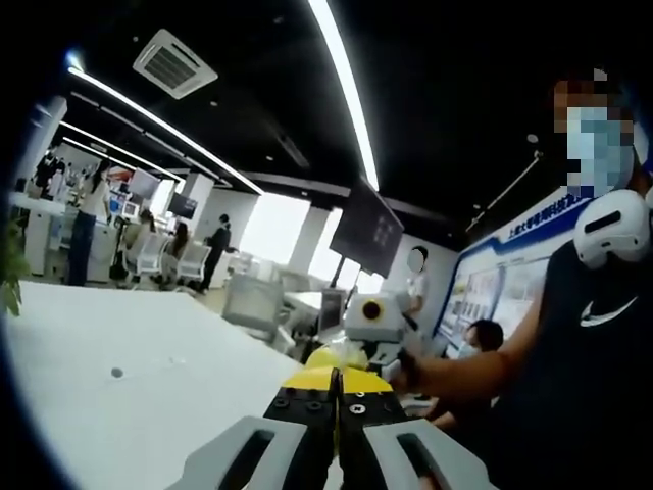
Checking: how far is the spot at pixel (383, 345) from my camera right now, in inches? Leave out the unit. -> 10
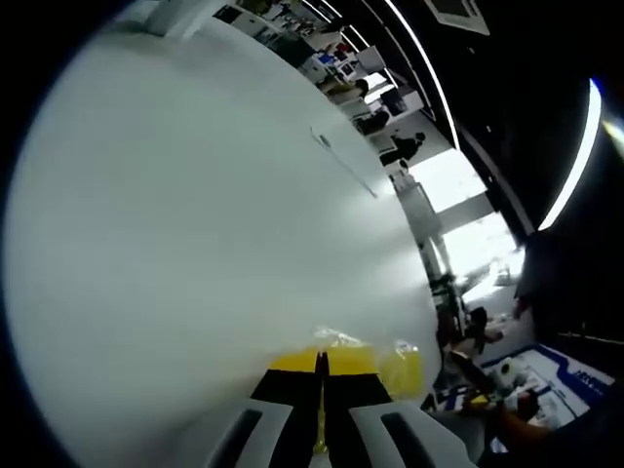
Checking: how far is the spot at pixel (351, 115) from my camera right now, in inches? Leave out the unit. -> 91
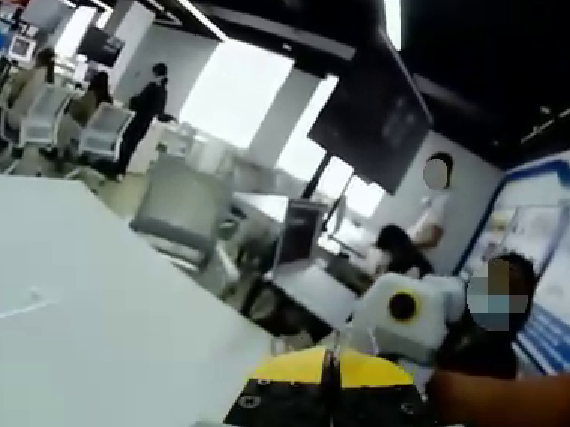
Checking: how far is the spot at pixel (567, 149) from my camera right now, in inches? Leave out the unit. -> 83
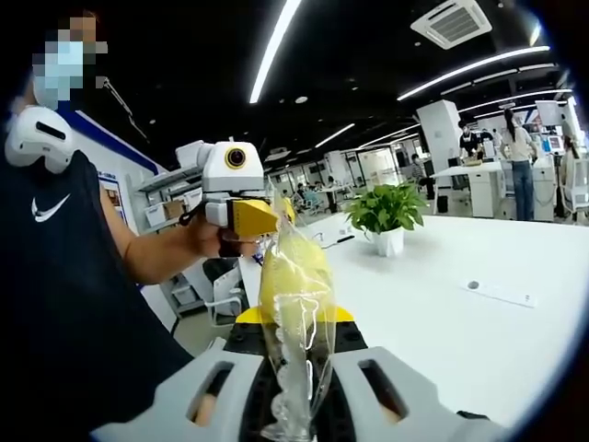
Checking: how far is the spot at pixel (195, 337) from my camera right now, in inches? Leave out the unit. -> 66
